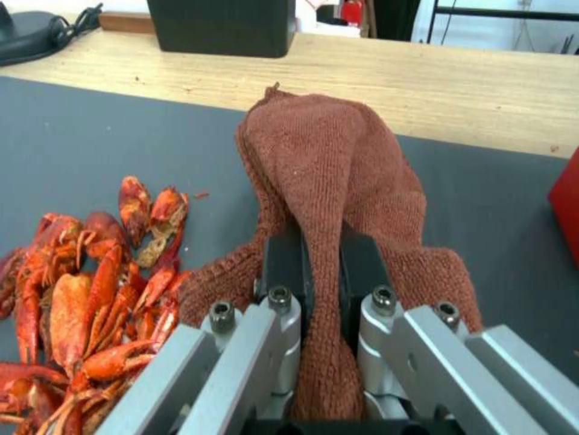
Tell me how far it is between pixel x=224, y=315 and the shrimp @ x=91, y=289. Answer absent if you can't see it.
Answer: 15.3 cm
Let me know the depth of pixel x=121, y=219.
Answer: 25.1 cm
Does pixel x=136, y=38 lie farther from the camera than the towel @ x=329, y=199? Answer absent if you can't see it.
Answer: Yes
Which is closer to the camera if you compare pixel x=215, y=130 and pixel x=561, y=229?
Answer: Pixel x=561, y=229
